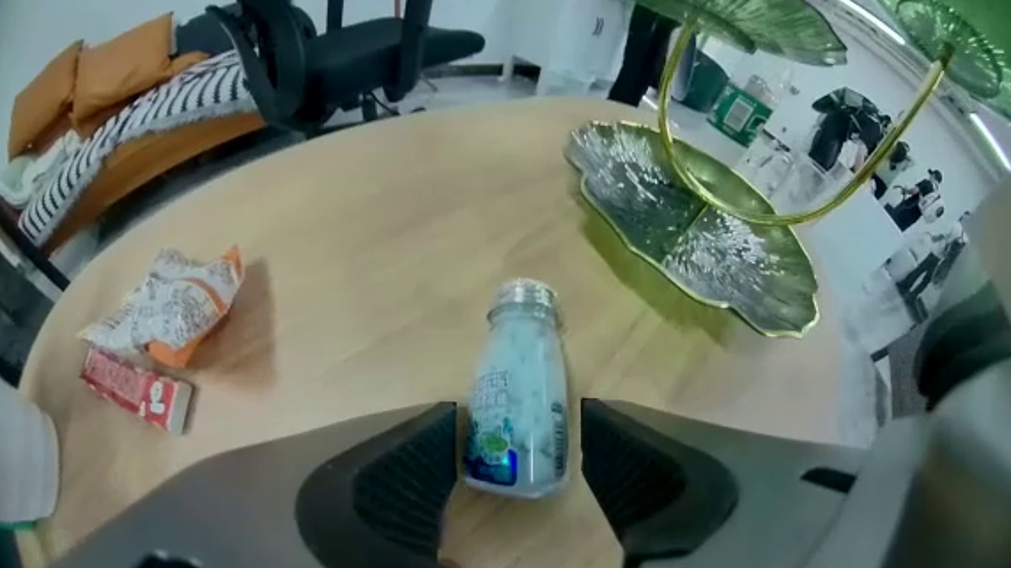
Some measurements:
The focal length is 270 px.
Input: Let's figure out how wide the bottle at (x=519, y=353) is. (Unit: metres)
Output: 0.04 m
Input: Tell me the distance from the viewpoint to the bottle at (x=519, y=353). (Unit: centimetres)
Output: 10 cm
